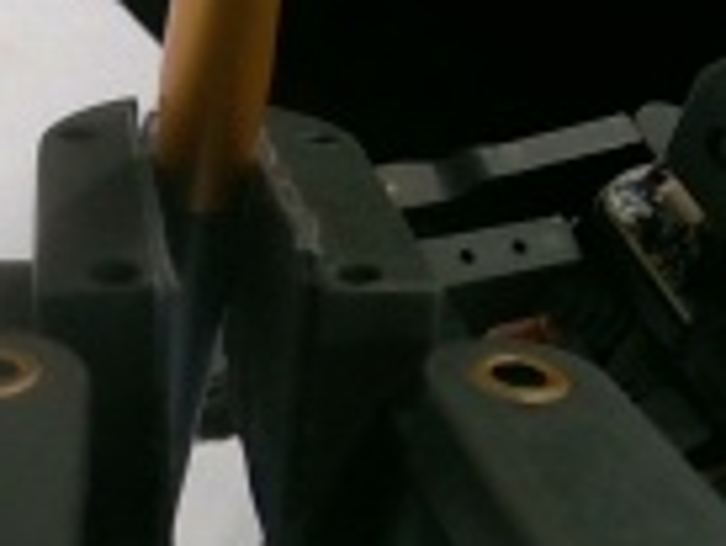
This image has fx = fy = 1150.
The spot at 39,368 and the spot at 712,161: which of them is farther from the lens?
the spot at 712,161
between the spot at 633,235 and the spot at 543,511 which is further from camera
the spot at 633,235
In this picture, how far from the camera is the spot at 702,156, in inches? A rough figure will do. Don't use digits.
eight inches
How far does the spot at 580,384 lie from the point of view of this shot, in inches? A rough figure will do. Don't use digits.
three inches
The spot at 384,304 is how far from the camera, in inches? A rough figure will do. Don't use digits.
three inches
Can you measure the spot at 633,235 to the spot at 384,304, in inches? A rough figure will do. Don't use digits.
five inches
